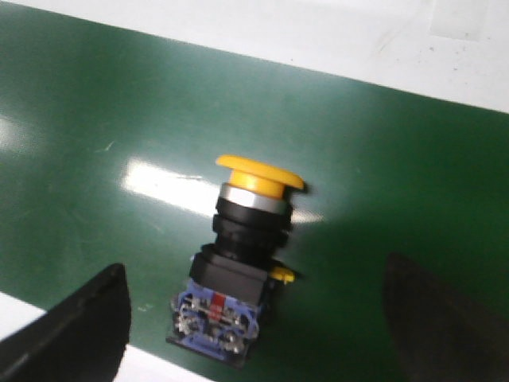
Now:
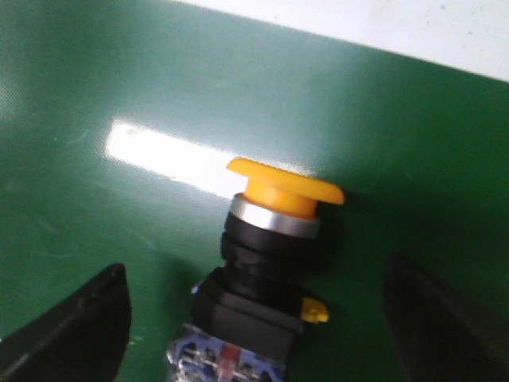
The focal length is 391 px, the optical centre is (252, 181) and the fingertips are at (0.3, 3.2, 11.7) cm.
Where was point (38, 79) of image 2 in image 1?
[75, 102]
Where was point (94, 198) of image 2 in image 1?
[116, 195]
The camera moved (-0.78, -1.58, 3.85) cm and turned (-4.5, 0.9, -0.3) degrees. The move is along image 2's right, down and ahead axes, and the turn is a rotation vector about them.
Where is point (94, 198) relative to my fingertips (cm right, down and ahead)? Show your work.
Match in image 1: (116, 195)
Lens distortion: small
Corrected for the turn = (116, 195) rotated by (4.5, -0.9, 0.3) degrees = (109, 164)
Shift in y = 164 - 198 = -34 px
Pixels from centre = 164 - 181 = -17 px
Depth = (focal length * move down - pixels from centre * move ahead) / shift = (391 * (-1.58) - (-17) * 3.85) / (-34) = (-617.78 - (-65.45)) / (-34) = -552.33 / (-34) = 16.2 cm
Right of the camera = (x - centre x) * depth / focal length = (94 - 252) * 16.2 / 391 = -6.5 cm
Down from the camera = (y - centre y) * depth / focal length = (198 - 181) * 16.2 / 391 = 0.7 cm
From the fingertips = (right, down, depth) - fingertips = (-6.5, 0.7, 16.2) - (0.3, 3.2, 11.7) = (-6.8, -2.5, 4.5) cm
Between the fingers? no
